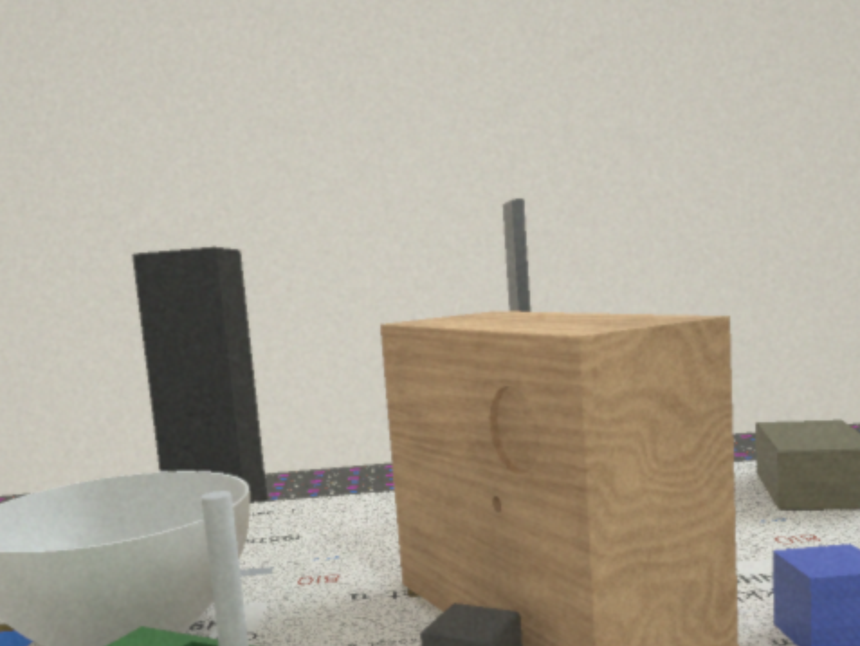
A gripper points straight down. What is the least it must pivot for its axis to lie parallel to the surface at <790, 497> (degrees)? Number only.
0
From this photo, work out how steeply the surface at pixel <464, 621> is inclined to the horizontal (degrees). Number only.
0
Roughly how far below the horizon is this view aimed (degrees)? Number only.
4
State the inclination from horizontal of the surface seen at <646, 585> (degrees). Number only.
90
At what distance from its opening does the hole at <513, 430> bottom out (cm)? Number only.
0.4
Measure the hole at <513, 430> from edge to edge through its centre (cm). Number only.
3.7
